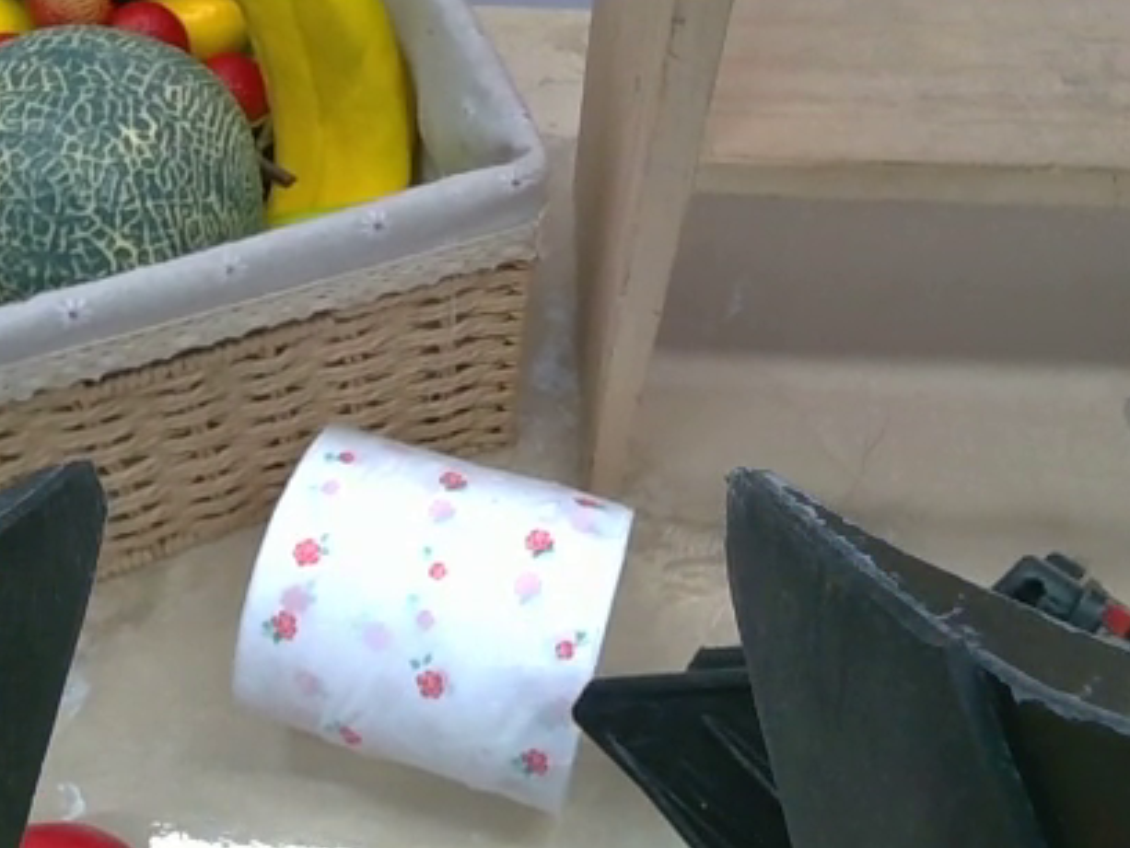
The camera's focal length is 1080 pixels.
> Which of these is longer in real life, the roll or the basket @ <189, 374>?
The basket.
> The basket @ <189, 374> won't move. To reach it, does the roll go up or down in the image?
Up.
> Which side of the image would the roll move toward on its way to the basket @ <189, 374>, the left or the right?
Left.
